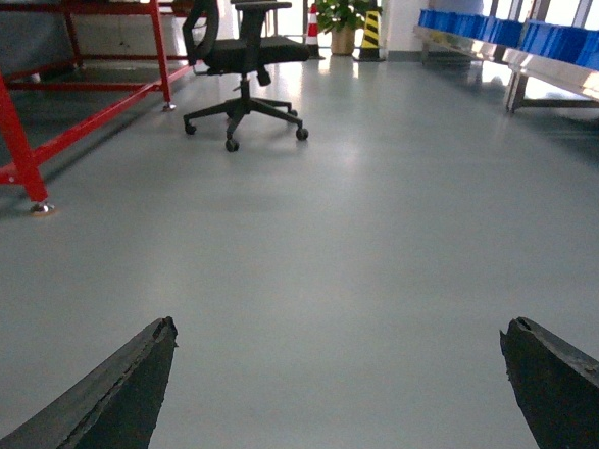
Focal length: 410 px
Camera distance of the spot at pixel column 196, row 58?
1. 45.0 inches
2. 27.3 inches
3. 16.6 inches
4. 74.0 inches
4.

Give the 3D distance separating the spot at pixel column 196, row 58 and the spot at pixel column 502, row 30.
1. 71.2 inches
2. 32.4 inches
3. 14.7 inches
1.

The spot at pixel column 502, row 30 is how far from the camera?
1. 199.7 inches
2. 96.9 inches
2.

